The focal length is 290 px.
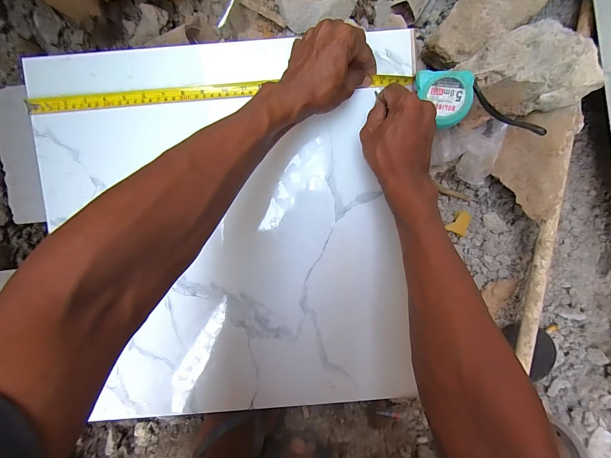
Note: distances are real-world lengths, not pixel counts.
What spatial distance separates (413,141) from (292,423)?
0.492 meters

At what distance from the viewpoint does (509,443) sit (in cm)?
19.2

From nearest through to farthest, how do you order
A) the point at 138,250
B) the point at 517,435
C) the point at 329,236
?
the point at 138,250 → the point at 517,435 → the point at 329,236

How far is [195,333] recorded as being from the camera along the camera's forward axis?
40.4 centimetres

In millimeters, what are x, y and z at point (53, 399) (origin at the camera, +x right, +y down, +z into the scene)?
(-111, 75, 127)

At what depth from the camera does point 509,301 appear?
473 millimetres

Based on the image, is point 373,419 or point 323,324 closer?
point 323,324

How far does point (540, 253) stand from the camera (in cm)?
40.5

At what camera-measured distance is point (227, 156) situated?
224 millimetres

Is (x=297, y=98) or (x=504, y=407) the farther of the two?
(x=297, y=98)

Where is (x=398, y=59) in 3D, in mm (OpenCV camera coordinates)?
(119, -217, 367)

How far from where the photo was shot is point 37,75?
36.1cm

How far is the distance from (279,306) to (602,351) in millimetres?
501

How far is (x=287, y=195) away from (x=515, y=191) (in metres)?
0.337

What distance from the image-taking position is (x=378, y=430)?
1.639ft

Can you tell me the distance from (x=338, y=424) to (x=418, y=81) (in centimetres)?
54.9

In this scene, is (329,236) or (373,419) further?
(373,419)

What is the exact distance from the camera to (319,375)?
40.8cm

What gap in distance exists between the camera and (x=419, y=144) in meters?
0.292

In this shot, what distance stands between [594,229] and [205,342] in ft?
1.985

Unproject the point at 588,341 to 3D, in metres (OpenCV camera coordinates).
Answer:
(0.441, 0.175, 0.446)

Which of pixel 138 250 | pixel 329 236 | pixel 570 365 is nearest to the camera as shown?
pixel 138 250

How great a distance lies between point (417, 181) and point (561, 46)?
27.2 cm
